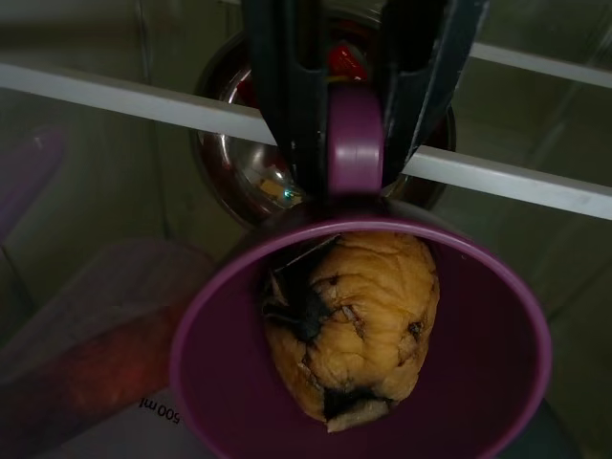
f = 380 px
From where the picture was taken, the wrinkled fruit seen at (354, 320) is about 4.0 inches away.
Point (425, 67) has a depth from the camera of 2.6 inches.
Relative to the camera, point (344, 350) is deeper than point (447, 74) by 1.4 inches.
The image puts point (371, 340) at a depth of 4.0 inches.
